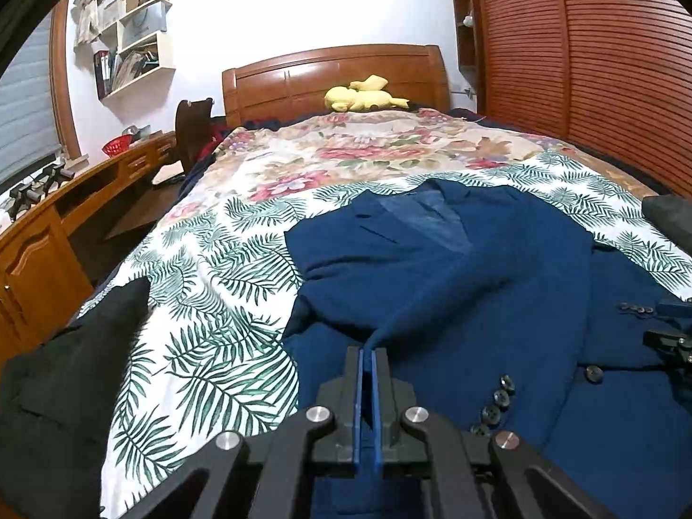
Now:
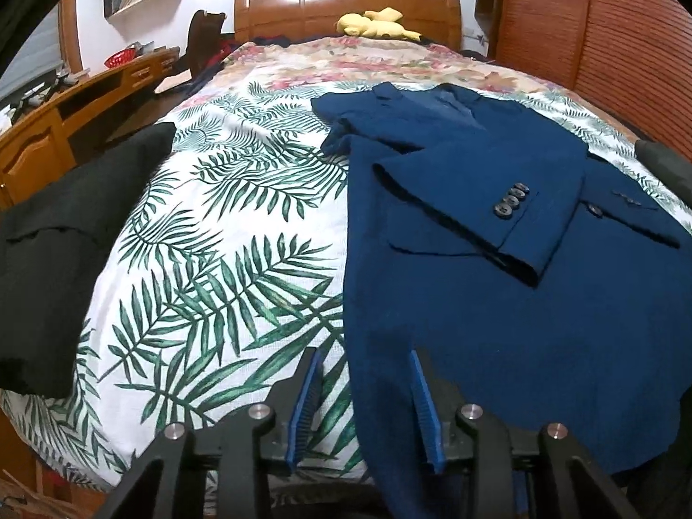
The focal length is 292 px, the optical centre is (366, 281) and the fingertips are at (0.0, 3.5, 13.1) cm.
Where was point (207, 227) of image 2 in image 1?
[184, 442]
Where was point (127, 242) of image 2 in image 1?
[119, 440]
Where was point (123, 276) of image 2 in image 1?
[123, 480]
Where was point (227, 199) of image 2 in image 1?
[196, 411]
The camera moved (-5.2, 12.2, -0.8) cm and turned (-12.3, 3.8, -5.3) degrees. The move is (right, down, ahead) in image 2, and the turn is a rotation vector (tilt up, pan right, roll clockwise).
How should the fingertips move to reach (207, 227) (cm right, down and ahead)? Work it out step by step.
Same point in image 1: (184, 442)
Lens distortion: too large to triangulate
Depth by eye ≈ 19.5 cm
Right of the camera ≈ -12.1 cm
Down from the camera ≈ -4.1 cm
Offset = (right, down, depth) - fingertips = (-12.1, -4.1, 19.5) - (0.0, 3.5, 13.1) = (-12.1, -7.6, 6.4) cm
Between the fingers? no
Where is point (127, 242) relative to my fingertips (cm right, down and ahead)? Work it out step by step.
Same point in image 1: (119, 440)
Lens distortion: too large to triangulate
Depth by eye ≈ 18.2 cm
Right of the camera ≈ -20.1 cm
Down from the camera ≈ -3.3 cm
Offset = (right, down, depth) - fingertips = (-20.1, -3.3, 18.2) - (0.0, 3.5, 13.1) = (-20.1, -6.8, 5.1) cm
Between the fingers? no
